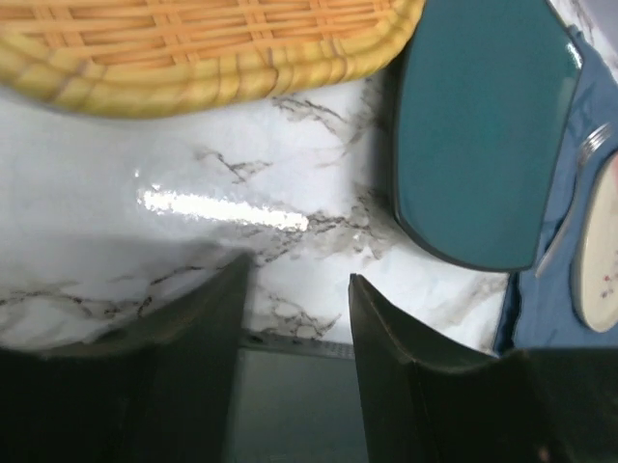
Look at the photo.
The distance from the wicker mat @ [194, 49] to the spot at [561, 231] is 34.7 cm.
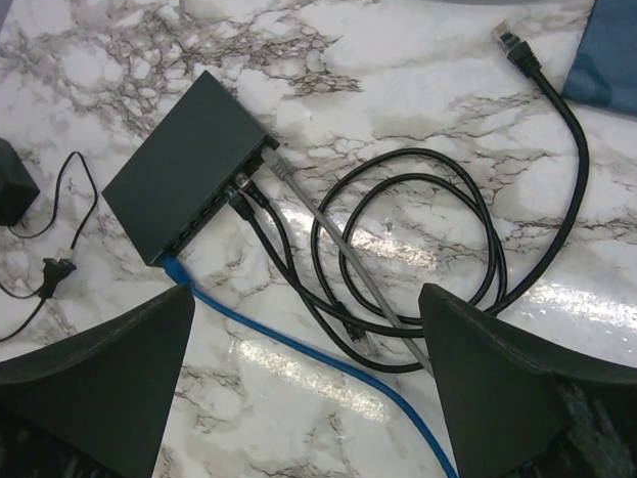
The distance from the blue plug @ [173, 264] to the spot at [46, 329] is 19.0 cm.
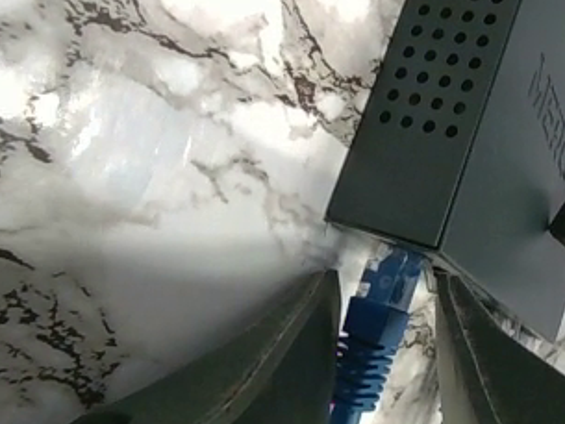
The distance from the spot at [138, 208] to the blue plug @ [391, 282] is 6.1 cm.
